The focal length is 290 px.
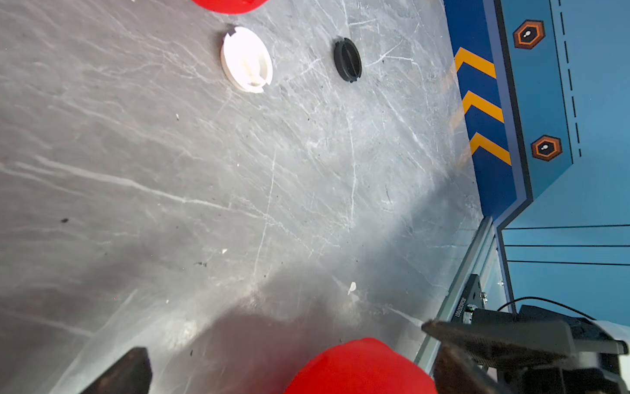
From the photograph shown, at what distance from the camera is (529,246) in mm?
659

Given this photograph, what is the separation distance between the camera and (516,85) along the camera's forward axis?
58.6 cm

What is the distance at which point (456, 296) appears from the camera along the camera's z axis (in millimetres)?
446

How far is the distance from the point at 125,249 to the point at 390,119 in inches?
11.27

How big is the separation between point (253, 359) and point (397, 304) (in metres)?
0.184

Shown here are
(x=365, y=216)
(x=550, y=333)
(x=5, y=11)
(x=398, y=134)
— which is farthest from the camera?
(x=398, y=134)

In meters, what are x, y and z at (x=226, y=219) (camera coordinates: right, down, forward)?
(-0.050, 0.012, 0.160)

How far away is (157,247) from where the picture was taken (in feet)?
0.427

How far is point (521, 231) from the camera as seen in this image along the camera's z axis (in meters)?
0.657

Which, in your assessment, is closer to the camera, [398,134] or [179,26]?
[179,26]

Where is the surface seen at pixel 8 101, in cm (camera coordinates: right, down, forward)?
(-10.9, -3.2, 9.6)

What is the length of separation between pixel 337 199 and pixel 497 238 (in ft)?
1.971

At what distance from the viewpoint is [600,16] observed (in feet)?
1.651

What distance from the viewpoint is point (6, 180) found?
0.094 m

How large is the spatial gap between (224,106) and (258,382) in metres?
0.151

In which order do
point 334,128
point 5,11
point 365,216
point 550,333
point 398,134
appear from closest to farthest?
point 5,11 < point 550,333 < point 334,128 < point 365,216 < point 398,134

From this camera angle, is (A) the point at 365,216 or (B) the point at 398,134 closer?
(A) the point at 365,216

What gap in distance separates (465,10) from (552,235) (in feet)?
1.503

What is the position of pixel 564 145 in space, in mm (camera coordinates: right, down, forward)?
(462, -90, 576)

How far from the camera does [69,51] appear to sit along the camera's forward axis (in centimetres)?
11.1

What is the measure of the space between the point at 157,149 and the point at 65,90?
3.9 centimetres

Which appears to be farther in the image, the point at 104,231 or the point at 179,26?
the point at 179,26

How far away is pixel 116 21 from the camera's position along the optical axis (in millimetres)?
125
